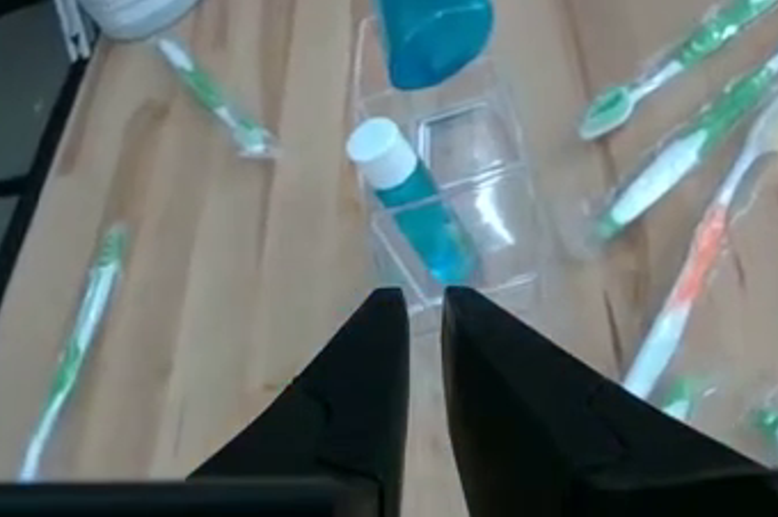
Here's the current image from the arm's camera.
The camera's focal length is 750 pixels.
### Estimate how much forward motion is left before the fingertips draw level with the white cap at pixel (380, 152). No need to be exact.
19 cm

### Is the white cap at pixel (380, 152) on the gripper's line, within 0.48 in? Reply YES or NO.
NO

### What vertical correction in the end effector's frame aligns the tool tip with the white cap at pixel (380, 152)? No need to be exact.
3 cm down

